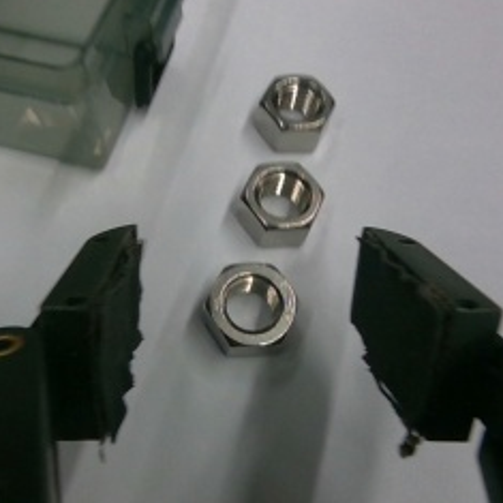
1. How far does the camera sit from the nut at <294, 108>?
Approximately 14.7 centimetres.
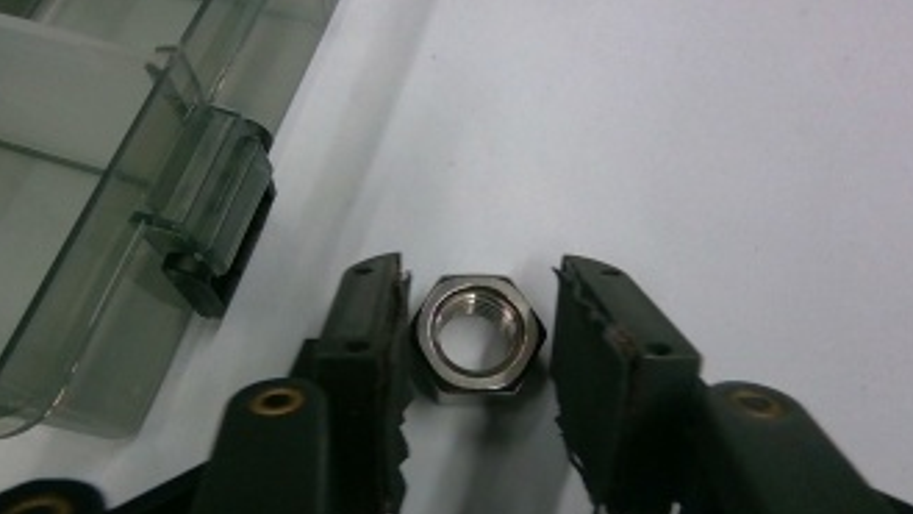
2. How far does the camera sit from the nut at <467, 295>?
Approximately 9.9 centimetres.
